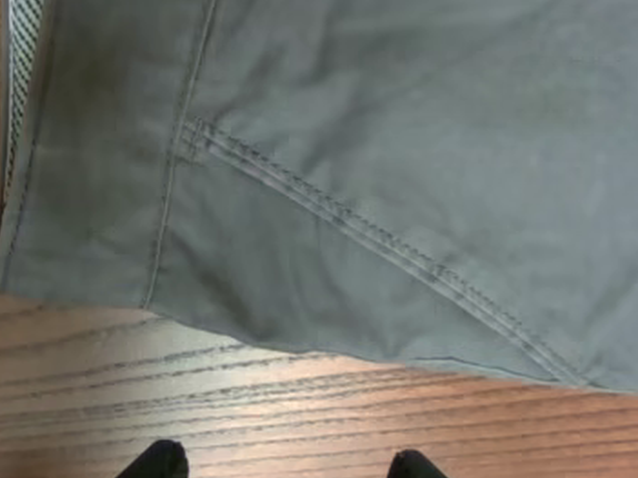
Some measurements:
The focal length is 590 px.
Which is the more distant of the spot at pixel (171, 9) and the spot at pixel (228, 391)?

spot at pixel (228, 391)

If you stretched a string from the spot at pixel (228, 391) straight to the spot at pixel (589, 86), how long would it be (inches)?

5.8

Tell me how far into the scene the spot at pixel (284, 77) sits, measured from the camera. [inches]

6.3

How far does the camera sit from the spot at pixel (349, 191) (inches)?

6.9

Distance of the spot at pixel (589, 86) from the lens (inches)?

7.0

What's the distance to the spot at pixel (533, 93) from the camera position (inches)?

6.9

